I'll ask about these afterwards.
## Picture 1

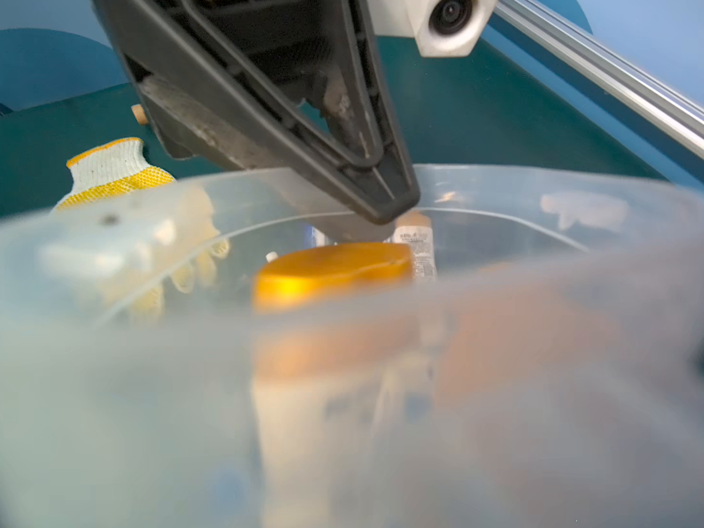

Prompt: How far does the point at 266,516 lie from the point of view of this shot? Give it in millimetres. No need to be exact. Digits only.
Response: 72

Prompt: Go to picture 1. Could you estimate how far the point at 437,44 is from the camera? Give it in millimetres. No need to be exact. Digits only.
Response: 149

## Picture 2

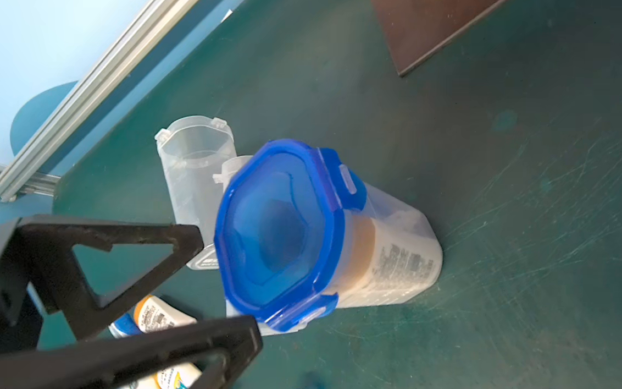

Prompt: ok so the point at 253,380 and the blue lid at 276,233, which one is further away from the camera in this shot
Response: point at 253,380

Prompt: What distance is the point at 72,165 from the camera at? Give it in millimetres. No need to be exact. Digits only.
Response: 829

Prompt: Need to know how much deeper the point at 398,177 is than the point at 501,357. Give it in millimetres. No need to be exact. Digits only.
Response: 81

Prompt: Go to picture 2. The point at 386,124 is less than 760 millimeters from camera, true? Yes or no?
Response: yes

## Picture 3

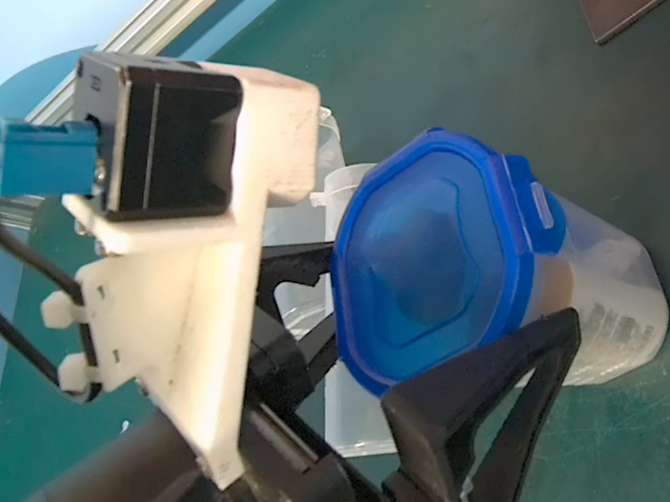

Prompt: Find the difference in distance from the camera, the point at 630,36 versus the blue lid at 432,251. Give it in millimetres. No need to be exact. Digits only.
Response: 104

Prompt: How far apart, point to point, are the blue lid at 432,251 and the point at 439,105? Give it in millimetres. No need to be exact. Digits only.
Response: 239

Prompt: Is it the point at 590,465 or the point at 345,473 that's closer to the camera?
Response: point at 345,473

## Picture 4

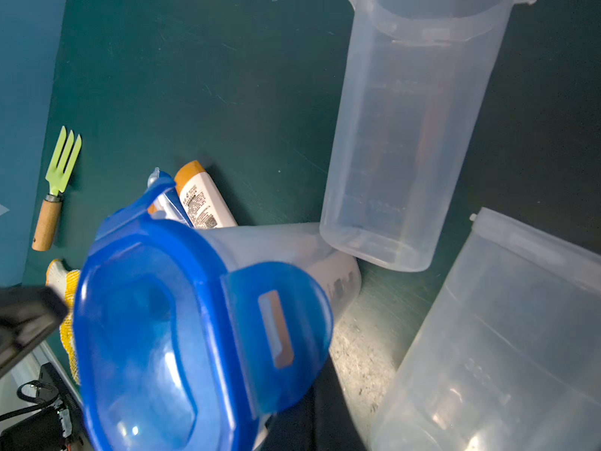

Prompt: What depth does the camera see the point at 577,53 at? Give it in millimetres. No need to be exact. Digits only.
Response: 135

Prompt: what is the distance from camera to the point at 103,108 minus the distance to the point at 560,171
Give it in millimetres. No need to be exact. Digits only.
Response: 233

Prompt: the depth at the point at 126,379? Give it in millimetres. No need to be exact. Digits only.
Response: 84

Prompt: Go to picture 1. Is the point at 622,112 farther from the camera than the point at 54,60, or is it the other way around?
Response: point at 54,60

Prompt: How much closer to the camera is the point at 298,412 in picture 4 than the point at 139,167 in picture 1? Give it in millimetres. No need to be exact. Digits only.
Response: 345

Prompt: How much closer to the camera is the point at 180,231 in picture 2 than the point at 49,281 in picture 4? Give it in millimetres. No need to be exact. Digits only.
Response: 228

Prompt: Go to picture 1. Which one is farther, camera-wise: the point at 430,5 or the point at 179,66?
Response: point at 430,5

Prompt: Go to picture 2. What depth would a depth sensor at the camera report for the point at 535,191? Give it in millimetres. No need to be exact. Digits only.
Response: 240

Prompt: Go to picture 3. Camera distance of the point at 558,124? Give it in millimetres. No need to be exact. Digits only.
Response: 359

